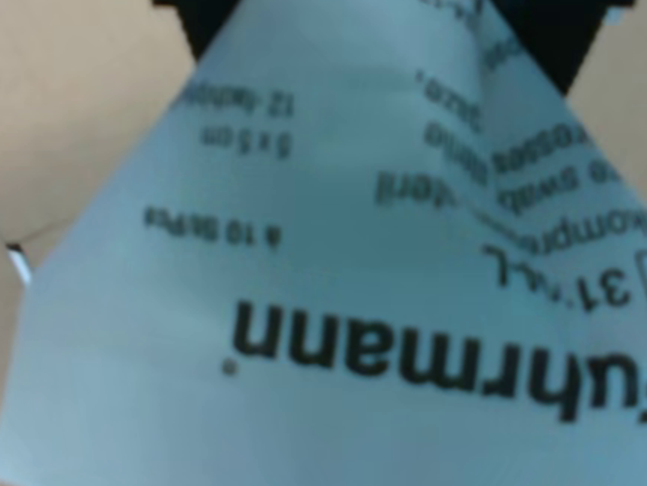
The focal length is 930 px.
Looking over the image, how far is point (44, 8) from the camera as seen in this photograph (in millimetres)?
220

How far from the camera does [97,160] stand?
191 millimetres

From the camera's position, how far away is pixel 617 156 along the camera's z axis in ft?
0.614

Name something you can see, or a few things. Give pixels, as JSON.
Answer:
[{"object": "cotton packet", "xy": [388, 335]}]

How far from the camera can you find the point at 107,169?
18.9 cm

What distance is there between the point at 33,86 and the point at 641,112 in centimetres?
13.0

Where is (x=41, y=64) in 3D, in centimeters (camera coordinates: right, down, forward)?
(-6.2, -4.0, 20.9)

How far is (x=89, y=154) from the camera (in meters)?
0.192

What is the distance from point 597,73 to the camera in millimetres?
202

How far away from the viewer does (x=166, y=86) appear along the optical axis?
203mm

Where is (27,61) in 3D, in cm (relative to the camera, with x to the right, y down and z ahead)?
(-6.5, -4.0, 21.0)

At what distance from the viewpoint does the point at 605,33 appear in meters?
0.209

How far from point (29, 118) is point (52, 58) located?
19mm
